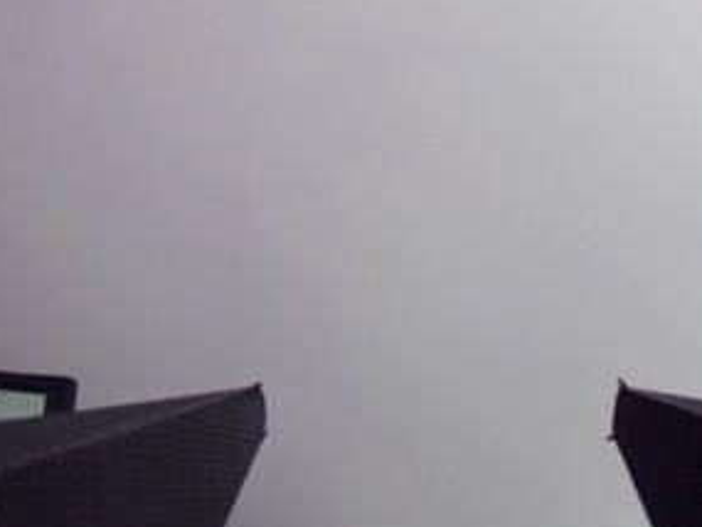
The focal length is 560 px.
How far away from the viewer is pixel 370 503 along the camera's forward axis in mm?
885

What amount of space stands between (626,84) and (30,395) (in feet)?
3.119

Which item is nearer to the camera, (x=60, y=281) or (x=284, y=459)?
(x=284, y=459)

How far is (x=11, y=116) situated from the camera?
4.032ft

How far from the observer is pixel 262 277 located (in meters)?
0.961

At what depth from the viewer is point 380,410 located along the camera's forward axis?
0.886 metres

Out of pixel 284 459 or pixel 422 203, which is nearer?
pixel 422 203

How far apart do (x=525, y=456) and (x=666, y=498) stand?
0.795 metres

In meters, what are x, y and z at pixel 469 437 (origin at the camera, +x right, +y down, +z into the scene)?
(0.181, 0.275, 0.837)

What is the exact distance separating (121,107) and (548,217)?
0.875m

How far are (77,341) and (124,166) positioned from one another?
387mm

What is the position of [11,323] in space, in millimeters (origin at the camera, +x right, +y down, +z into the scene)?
(-854, 148, 1203)

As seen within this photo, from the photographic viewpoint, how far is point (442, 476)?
84.7 cm

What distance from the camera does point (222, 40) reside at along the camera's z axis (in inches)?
39.30

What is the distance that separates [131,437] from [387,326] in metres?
0.821

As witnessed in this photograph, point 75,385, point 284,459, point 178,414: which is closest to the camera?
point 178,414

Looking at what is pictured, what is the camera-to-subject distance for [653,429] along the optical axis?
90 millimetres

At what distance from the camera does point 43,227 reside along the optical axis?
1160mm

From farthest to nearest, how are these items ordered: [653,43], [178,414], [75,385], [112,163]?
[112,163]
[653,43]
[75,385]
[178,414]

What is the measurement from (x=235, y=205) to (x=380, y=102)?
0.314 meters

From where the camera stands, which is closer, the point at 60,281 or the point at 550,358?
the point at 550,358

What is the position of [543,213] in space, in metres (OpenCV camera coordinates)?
(0.287, -0.076, 0.801)

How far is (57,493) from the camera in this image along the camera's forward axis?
0.059m
